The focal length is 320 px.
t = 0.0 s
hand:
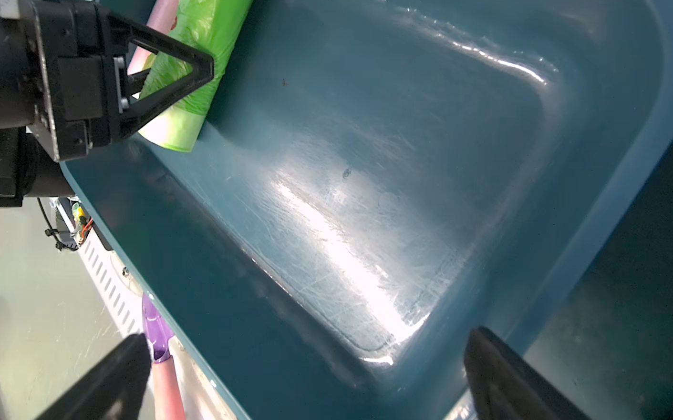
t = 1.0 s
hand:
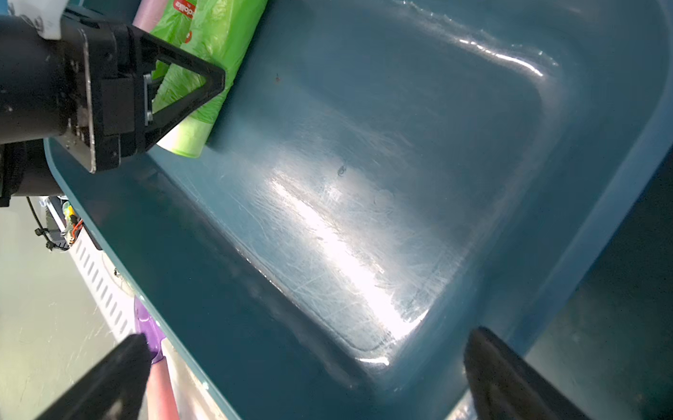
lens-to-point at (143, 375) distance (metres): 0.093
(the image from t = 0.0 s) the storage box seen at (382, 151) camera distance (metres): 0.219
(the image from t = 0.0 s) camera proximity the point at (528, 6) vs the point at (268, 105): point at (528, 6)
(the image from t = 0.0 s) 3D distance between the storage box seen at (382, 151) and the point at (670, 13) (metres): 0.133
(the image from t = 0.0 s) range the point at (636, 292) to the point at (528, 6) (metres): 0.138
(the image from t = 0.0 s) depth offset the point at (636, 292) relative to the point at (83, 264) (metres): -0.168
